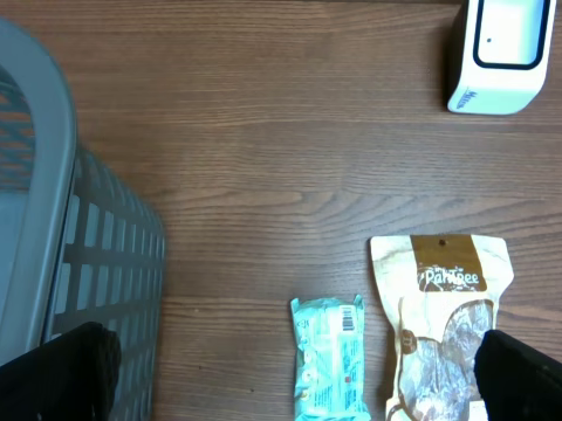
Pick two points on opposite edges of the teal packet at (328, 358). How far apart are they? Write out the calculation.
Actual size ≈ 6.8 cm
Opposite edges: (296, 360), (363, 357)
Apparent size = √((363 - 296)² + (360 - 357)²) = 67 px
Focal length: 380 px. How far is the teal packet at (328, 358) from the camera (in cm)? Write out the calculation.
Depth = focal length · actual size / apparent size = 380 · 6.8 / 67 = 38.6 cm
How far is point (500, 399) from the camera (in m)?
0.085
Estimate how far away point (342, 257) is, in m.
0.426
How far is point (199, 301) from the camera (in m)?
0.419
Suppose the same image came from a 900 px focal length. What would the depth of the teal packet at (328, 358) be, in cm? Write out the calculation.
Depth = focal length · actual size / apparent size = 900 · 6.8 / 67 = 91.3 cm
